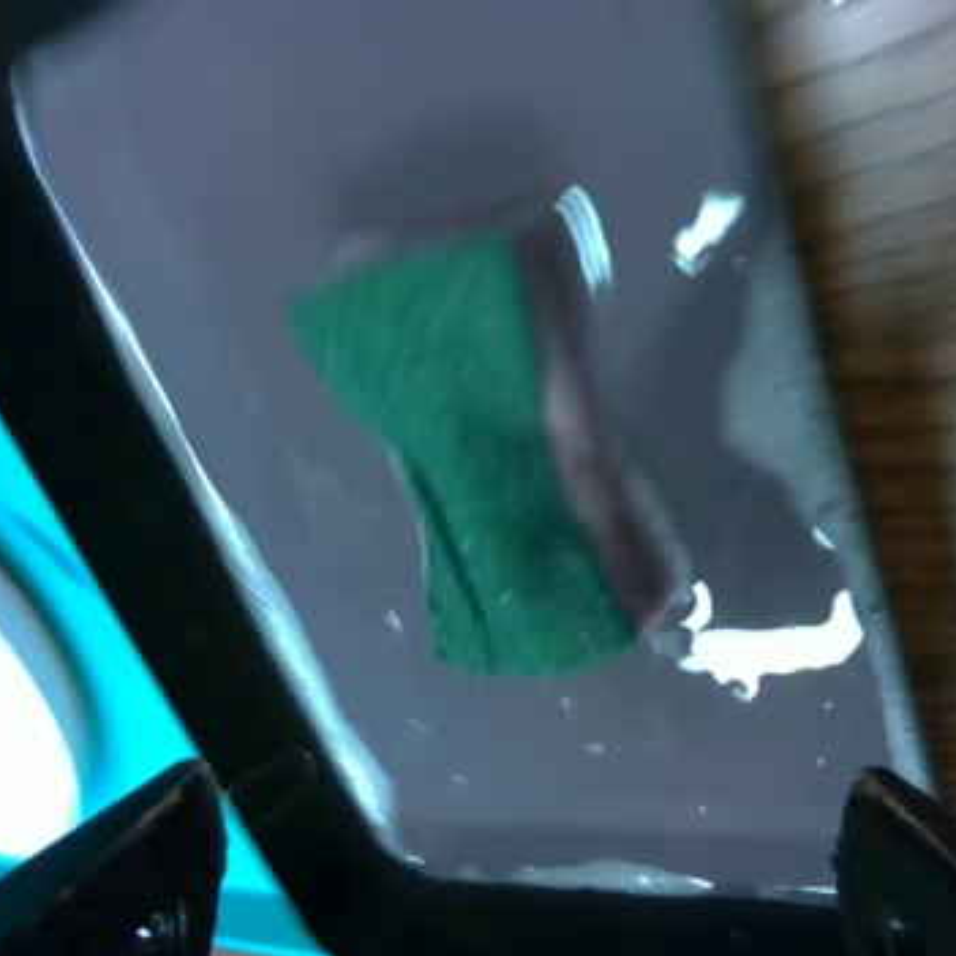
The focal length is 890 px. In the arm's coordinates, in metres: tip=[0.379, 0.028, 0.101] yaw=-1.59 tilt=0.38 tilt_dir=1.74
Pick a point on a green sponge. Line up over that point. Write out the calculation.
Green sponge: at (415, 328)
Spot straight below the gripper: (719, 430)
Offset right in the image ≈ -0.059 m
Offset up in the image ≈ 0.019 m
Image right, in the arm's axes = (cos(yaw), sin(yaw)) = (cos(-1.59), sin(-1.59)) = (-0.019, -1.000)
Image up, in the arm's axes = (-sin(yaw), cos(yaw)) = (1.000, -0.019)
Move = offset right × image right + offset up × image up = -0.059 × (-0.019, -1.000) + 0.019 × (1.000, -0.019) = (0.020, 0.059) m
Goal = tip + move = (0.379, 0.028) + (0.020, 0.059) = (0.399, 0.087) m
Length of the move = √(0.020² + 0.059²) = 0.062 m
Lined up before the move (within 0.02 m)? 0.062 ≥ 0.02, so no
